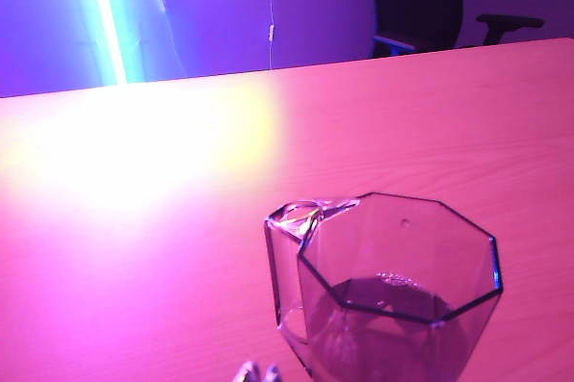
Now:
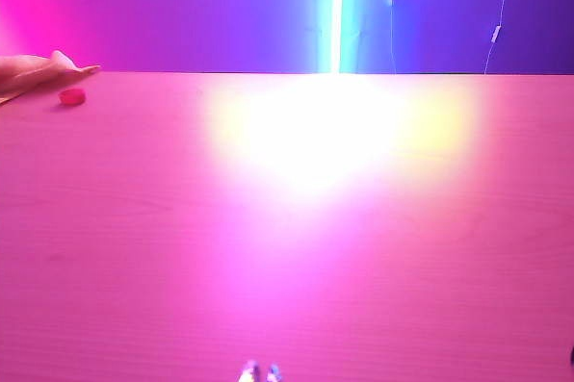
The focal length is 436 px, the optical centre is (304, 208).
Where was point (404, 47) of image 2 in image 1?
[189, 52]
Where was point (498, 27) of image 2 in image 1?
[272, 26]
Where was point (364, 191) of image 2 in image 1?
[112, 205]
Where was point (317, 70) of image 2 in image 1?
[102, 83]
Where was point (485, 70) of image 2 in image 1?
[270, 66]
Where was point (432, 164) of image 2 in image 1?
[185, 165]
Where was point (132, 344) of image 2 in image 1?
out of view
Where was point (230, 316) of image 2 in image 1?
out of view
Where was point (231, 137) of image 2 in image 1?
out of view
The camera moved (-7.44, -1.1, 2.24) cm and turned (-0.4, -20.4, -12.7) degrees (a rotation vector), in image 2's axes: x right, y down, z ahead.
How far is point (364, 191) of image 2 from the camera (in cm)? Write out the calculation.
Same point in image 1: (112, 205)
Lens distortion: small
Corrected for the turn = (112, 205) rotated by (0.4, 20.4, 12.7) degrees = (282, 180)
Parallax in x = 282 - 364 = -82 px
Pixels from centre = 282 - 304 = -22 px
Depth = (focal length · move right - pixels from centre · move ahead) / parallax = (436 · (-7.44) - (-22) · 2.24) / (-82) = (-3243.84 - (-49.28)) / (-82) = -3194.56 / (-82) = 39.0 cm
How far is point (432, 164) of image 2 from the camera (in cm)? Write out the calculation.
Same point in image 1: (185, 165)
Lens distortion: small
Corrected for the turn = (185, 165) rotated by (0.4, 20.4, 12.7) degrees = (354, 156)
Parallax in x = 354 - 432 = -78 px
Pixels from centre = 354 - 304 = 50 px
Depth = (focal length · move right - pixels from centre · move ahead) / parallax = (436 · (-7.44) - 50 · 2.24) / (-78) = (-3243.84 - 112) / (-78) = -3355.84 / (-78) = 43.0 cm
